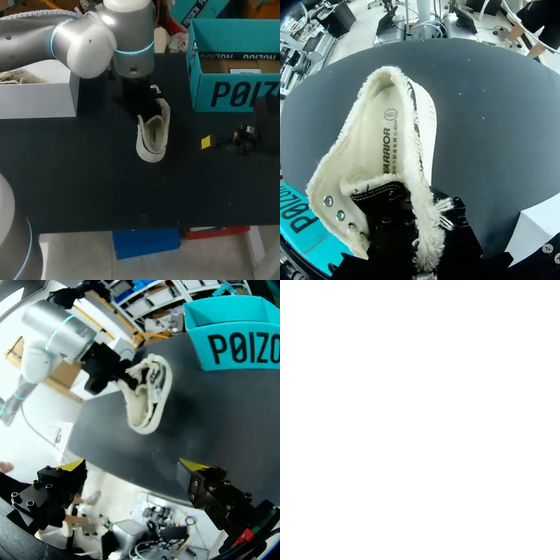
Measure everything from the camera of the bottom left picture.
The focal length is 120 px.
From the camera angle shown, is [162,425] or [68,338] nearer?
[68,338]

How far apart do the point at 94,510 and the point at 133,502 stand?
711 millimetres

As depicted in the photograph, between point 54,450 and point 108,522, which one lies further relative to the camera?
point 54,450

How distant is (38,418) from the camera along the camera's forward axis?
1.141 m

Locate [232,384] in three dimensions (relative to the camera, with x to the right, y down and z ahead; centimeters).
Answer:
(25.9, -9.6, 26.3)

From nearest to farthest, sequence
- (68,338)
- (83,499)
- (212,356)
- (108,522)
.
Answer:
(68,338) < (212,356) < (108,522) < (83,499)

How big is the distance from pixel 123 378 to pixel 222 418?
0.272m

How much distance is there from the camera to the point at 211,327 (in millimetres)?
190

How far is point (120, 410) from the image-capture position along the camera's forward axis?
0.508 meters

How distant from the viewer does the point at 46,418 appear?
48.12 inches

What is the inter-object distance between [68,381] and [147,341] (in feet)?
5.720

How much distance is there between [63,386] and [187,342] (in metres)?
1.396

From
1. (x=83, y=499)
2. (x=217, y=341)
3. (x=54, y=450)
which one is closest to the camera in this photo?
(x=217, y=341)

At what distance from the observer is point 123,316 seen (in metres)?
1.825

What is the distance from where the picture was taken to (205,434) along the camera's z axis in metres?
0.270

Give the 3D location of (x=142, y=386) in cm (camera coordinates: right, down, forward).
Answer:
(0.7, -8.6, 31.4)

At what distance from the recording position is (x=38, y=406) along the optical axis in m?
1.129

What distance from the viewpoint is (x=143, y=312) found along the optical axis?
1.673 meters

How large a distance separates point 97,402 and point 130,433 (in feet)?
1.202

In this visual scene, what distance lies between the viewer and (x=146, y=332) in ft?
7.045

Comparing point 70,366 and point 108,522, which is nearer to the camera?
point 108,522

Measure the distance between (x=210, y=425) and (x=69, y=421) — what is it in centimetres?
163.9

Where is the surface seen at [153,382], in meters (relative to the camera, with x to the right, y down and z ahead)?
(0.030, -0.085, 0.270)
